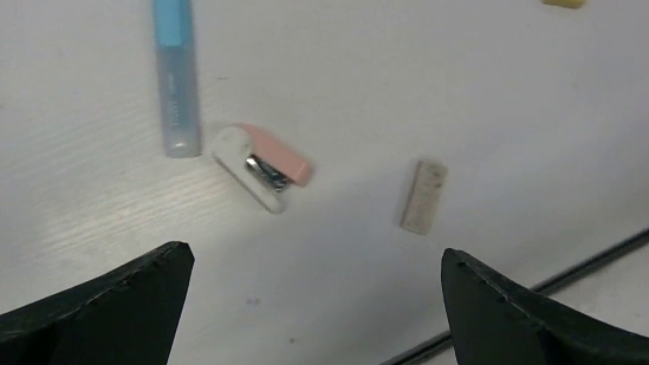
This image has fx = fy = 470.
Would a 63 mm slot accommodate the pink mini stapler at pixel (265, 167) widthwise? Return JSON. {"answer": true}
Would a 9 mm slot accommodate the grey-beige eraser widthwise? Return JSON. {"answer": false}
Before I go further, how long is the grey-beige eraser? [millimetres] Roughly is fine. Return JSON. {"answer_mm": 56}
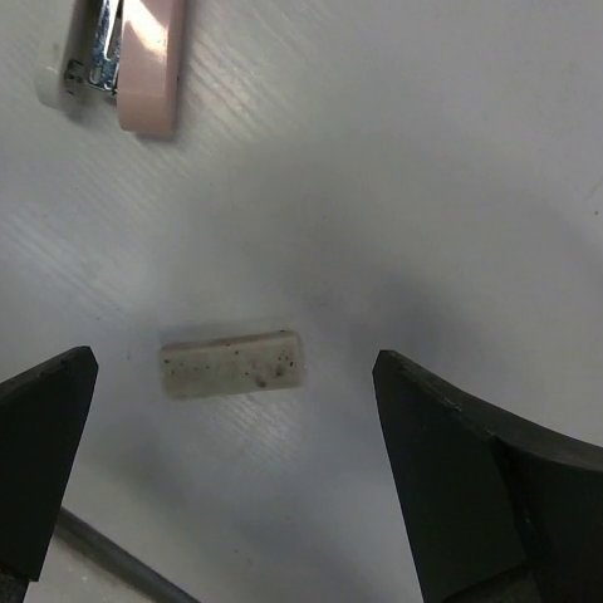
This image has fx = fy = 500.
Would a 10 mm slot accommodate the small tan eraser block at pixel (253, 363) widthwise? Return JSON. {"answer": false}
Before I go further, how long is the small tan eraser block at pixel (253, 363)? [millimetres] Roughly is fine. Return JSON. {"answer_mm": 55}
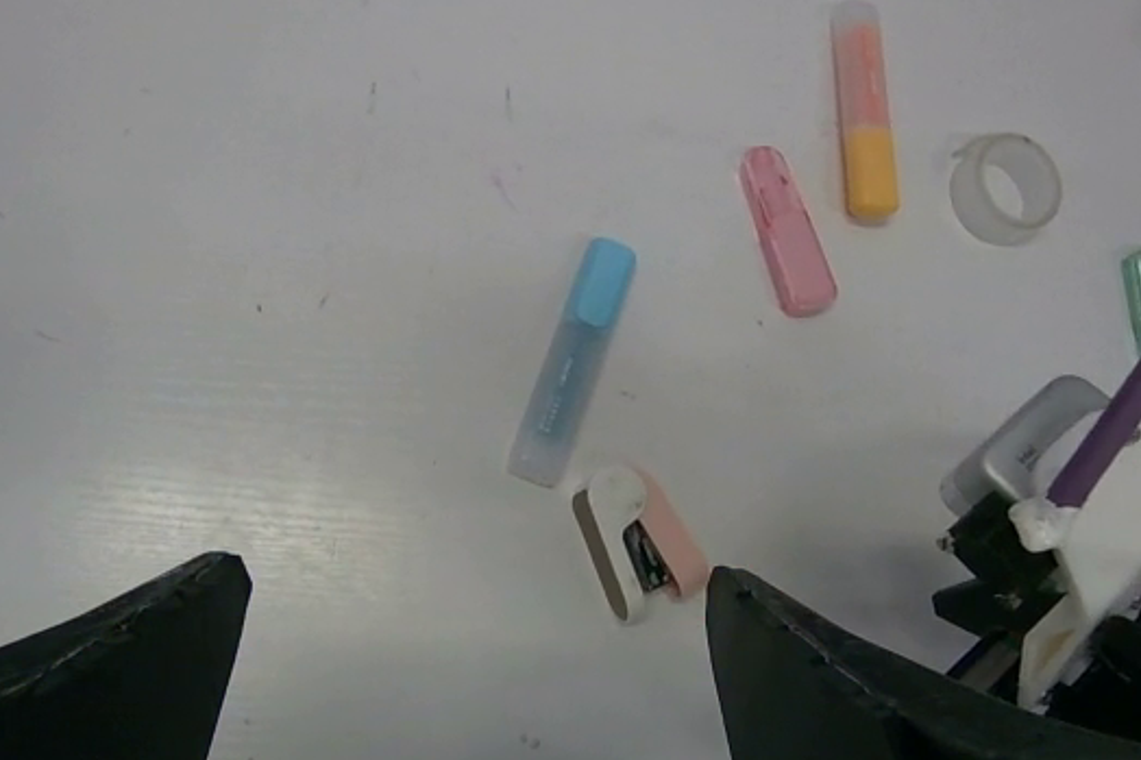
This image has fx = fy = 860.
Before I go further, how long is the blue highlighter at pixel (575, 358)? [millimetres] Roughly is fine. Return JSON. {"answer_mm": 114}
